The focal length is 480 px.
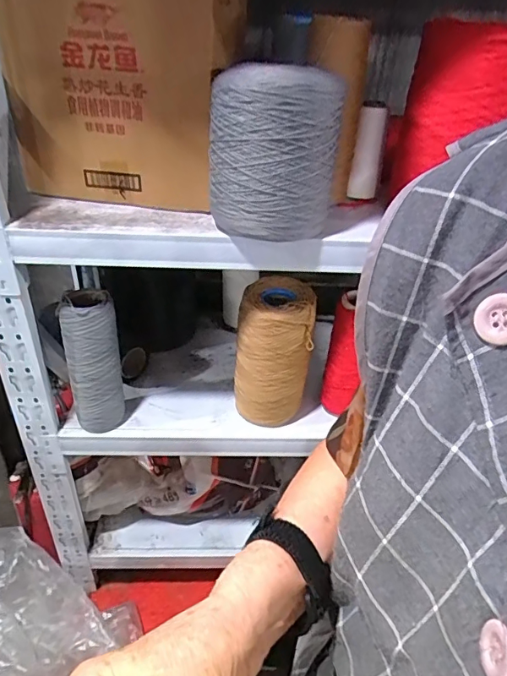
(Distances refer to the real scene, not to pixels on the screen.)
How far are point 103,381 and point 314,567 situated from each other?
71.3cm

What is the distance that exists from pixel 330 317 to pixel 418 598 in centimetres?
112.7

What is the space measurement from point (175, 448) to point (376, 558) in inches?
31.54

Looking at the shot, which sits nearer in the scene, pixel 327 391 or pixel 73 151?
pixel 73 151

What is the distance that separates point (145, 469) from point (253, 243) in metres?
0.73

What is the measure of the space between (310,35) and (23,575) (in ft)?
4.37

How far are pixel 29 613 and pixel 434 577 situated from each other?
1.27 meters

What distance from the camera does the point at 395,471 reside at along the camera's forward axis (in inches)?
10.17

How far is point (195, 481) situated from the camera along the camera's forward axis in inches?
48.75

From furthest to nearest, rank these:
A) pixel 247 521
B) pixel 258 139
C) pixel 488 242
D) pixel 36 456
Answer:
1. pixel 247 521
2. pixel 36 456
3. pixel 258 139
4. pixel 488 242

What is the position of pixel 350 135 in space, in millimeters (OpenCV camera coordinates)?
(160, -336, 798)

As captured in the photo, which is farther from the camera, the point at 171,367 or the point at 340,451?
the point at 171,367

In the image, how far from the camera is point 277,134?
2.080 feet

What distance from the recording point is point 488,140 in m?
0.25

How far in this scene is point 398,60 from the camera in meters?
1.16

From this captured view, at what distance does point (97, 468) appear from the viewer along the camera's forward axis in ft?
3.94

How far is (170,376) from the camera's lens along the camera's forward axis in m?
1.17

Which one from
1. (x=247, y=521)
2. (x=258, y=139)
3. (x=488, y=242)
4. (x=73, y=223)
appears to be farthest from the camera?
(x=247, y=521)

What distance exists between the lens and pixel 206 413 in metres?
1.06

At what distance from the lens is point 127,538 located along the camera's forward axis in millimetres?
1293

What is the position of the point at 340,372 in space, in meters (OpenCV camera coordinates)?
(0.179, 0.070, 0.985)

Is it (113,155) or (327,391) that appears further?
(327,391)

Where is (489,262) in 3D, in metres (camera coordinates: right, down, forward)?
(0.111, -0.035, 0.225)
